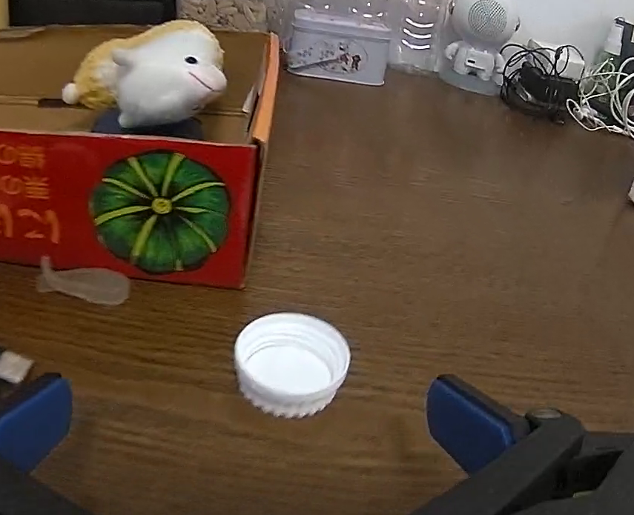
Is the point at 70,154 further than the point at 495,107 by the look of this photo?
No

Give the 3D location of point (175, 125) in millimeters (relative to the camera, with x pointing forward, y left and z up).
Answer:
(303, 80, 76)

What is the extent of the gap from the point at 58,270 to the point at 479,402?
195mm

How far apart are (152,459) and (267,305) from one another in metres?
0.092

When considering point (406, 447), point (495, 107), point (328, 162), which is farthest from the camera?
point (495, 107)

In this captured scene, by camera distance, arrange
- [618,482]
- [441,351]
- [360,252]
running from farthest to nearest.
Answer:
[360,252], [441,351], [618,482]

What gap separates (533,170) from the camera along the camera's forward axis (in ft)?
1.423

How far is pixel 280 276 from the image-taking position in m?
0.260

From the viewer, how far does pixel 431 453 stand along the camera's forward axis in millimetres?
186

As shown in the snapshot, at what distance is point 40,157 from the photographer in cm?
19.9

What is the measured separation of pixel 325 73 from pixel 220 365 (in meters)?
0.424

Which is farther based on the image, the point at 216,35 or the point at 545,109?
the point at 545,109

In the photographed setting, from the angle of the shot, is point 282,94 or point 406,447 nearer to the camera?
point 406,447

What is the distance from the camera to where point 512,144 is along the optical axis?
48.2cm

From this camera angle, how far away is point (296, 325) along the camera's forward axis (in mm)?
207

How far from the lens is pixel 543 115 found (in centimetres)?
58.5

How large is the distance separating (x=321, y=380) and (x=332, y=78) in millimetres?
438

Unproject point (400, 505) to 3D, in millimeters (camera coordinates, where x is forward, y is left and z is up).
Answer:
(166, -29, -80)

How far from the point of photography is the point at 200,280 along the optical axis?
0.784 feet

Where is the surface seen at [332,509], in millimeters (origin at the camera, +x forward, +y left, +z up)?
(162, -6, -79)

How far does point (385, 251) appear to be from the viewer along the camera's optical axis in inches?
11.50

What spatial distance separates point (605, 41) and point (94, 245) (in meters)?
0.704

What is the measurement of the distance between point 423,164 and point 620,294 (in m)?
0.174
